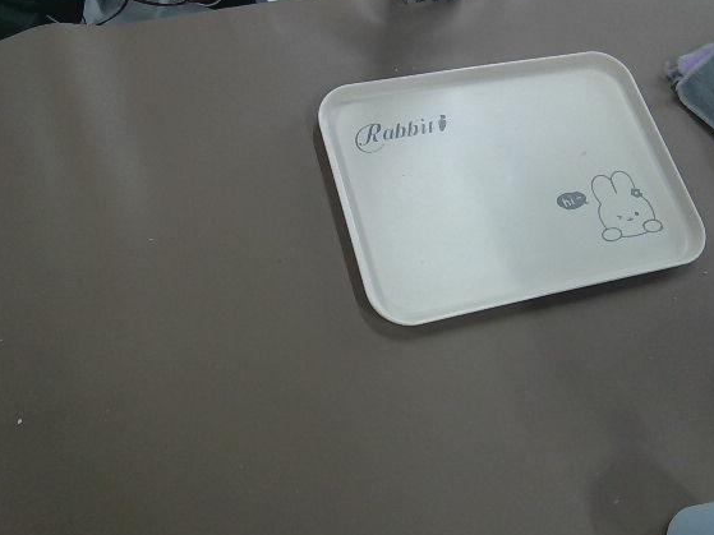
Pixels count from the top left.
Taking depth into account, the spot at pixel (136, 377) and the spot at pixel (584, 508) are 13.3 inches apart.
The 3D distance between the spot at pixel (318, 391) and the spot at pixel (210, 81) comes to 11.2 inches.
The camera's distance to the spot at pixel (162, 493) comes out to 15.6 inches.
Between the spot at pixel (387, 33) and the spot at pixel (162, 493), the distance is 17.2 inches.
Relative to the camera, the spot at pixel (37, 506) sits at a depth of 15.0 inches.
